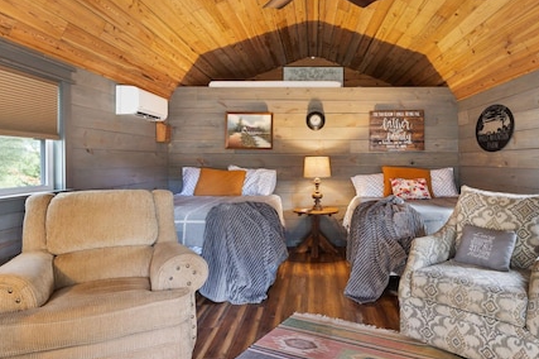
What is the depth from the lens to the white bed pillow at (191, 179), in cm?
452.0
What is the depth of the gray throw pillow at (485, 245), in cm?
228.6
